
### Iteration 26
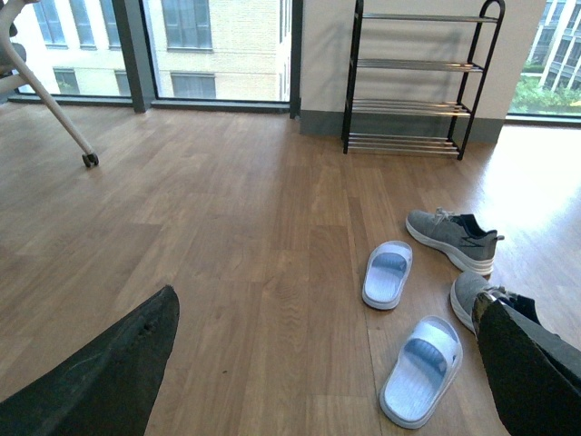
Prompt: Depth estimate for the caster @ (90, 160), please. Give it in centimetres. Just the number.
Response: 140.1

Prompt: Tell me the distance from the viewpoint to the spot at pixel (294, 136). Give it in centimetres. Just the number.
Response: 168.9

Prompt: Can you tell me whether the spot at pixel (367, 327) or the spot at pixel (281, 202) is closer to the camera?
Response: spot at pixel (367, 327)

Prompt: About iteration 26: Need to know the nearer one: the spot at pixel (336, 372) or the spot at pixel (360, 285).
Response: spot at pixel (336, 372)

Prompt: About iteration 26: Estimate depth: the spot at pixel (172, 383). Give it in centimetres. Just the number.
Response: 62.2


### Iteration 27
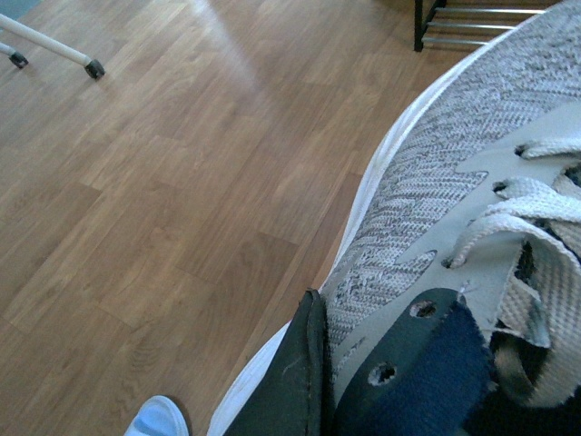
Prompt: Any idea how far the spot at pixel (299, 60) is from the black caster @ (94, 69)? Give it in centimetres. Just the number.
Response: 75.0

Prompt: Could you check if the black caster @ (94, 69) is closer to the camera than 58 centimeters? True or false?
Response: False

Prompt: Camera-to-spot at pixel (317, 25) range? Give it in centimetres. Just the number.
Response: 103.6

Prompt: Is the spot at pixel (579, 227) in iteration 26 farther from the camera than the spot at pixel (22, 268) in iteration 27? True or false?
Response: True

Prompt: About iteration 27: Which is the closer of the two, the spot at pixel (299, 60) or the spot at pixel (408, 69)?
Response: spot at pixel (408, 69)


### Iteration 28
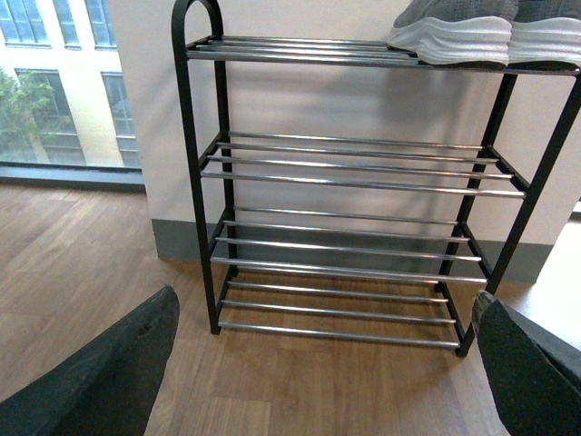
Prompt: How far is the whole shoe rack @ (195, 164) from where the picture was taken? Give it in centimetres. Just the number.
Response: 52.0

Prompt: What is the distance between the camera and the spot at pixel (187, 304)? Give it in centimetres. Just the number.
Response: 77.7

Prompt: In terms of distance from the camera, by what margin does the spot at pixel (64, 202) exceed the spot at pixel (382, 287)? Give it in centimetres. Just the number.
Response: 33.4


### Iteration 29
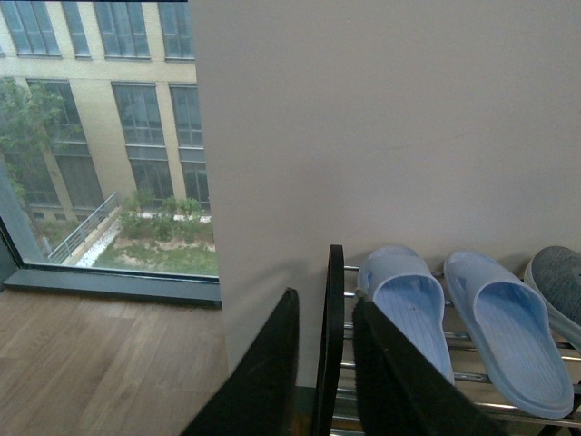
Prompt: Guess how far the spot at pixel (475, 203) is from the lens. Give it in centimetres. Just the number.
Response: 52.4

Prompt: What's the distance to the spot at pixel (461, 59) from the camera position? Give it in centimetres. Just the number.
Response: 41.9


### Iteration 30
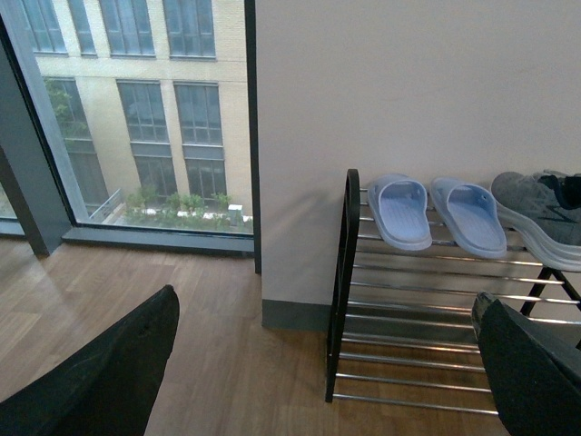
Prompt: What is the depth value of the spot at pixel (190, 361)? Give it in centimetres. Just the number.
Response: 96.7

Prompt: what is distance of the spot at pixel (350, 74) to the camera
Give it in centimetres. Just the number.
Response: 62.4

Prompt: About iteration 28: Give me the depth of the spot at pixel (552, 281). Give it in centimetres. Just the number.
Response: 85.5

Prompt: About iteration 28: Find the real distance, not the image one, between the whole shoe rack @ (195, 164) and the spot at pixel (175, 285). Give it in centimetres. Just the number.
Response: 40.1

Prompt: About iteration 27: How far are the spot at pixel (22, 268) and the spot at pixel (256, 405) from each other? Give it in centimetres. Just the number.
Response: 98.6

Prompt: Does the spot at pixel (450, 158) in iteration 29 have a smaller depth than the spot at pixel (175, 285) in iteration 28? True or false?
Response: True

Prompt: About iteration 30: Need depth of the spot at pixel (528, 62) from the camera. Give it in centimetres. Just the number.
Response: 58.1

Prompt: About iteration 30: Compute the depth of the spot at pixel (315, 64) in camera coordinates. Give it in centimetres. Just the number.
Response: 62.3

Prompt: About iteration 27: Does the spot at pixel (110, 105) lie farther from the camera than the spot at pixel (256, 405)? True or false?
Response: True

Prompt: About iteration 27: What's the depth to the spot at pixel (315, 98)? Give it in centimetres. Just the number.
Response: 86.1

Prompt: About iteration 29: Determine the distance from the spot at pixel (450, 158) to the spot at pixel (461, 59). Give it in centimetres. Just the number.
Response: 12.5

